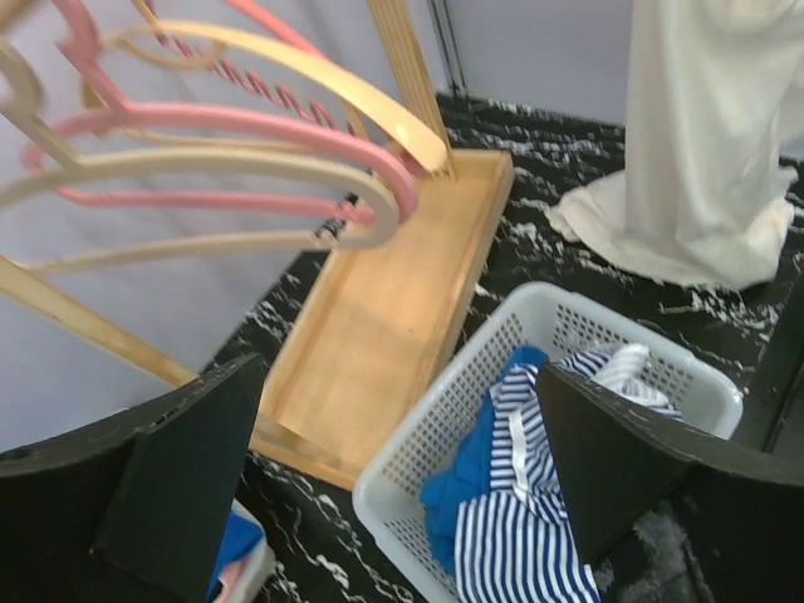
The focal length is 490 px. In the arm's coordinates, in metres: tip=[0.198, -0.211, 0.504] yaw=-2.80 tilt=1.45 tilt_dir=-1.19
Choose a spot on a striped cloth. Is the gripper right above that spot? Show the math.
Striped cloth: at (515, 545)
Where the gripper would land: (518, 536)
Offset right in the image ~ -0.004 m
Offset up in the image ~ -0.007 m
Image right, in the arm's axes = (cos(yaw), sin(yaw)) = (cos(-2.80), sin(-2.80)) = (-0.942, -0.335)
Image up, in the arm's axes = (-sin(yaw), cos(yaw)) = (0.335, -0.942)
Move = offset right * image right + offset up * image up = -0.004 * (-0.942, -0.335) + (-0.007) * (0.335, -0.942) = (0.001, 0.008) m
Target = tip + move = (0.198, -0.211) + (0.001, 0.008) = (0.199, -0.203) m
Length of the move = sqrt(0.001**2 + 0.008**2) = 0.008 m
Lined up (within 0.02 m)? 0.008 < 0.02, so yes
